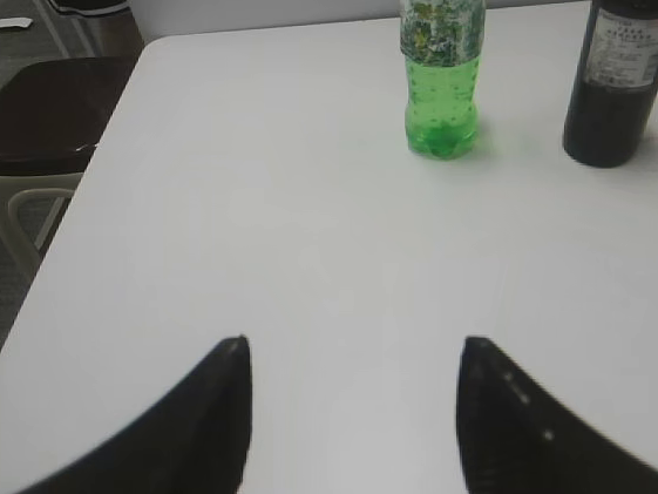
From where this photo was taken, how far away is the green bottle at 442,62, in inches? Number only. 15.0
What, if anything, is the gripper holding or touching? Nothing
For this photo, is the dark stool at 33,115 or the spot at 624,62 closer to the camera? spot at 624,62
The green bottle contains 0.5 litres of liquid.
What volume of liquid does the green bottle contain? The green bottle contains 0.5 litres of liquid.
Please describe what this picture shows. The picture shows two dark gripper fingers over a white tabletop, with a green bottle and a dark bottle near the far edge and a dark seat with a light frame to the left.
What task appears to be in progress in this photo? The gripper appears to be positioned over a table, possibly in preparation for picking up an item.
